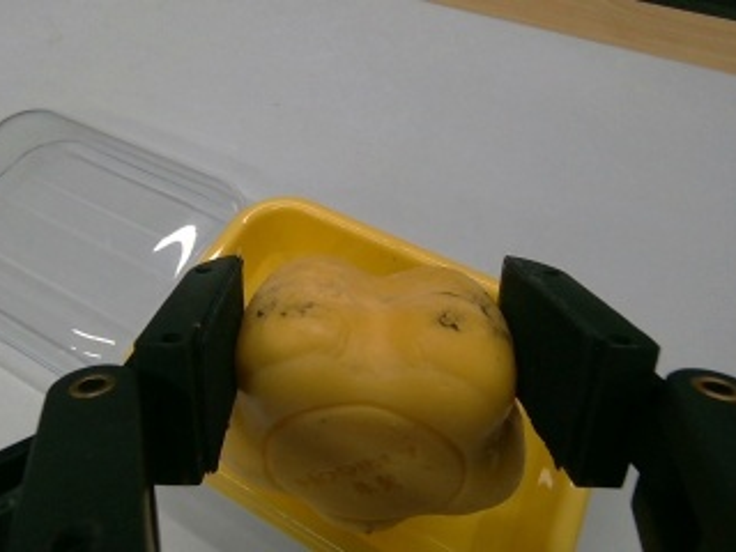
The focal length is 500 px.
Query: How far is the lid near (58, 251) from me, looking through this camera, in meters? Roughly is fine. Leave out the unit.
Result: 0.20
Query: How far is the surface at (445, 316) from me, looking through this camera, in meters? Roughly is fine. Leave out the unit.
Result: 0.09
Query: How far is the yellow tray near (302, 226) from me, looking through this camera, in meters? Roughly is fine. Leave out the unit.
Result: 0.17
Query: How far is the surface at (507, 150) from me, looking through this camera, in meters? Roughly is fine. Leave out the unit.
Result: 0.24
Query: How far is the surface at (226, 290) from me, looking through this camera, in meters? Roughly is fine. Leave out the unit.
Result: 0.09
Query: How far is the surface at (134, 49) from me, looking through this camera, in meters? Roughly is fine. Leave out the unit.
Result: 0.27
